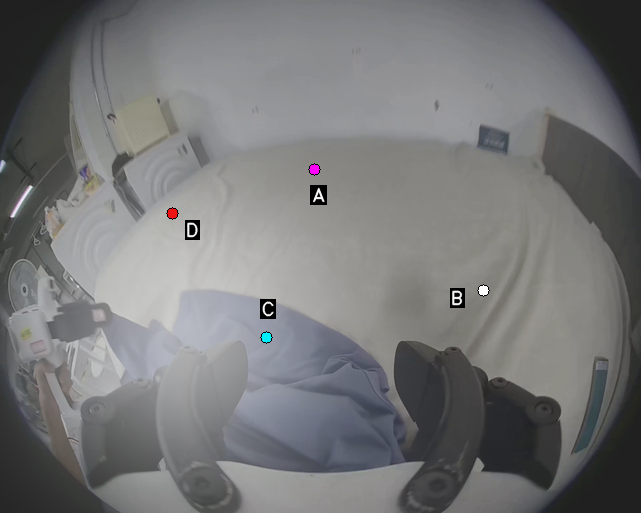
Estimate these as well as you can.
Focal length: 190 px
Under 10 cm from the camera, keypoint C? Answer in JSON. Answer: {"answer": false}
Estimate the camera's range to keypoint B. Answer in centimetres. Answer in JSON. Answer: {"answer_cm": 18.4}
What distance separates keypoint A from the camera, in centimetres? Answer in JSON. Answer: {"answer_cm": 52.6}
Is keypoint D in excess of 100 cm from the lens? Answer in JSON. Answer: {"answer": false}
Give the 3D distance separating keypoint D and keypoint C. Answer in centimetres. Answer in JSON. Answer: {"answer_cm": 68.3}
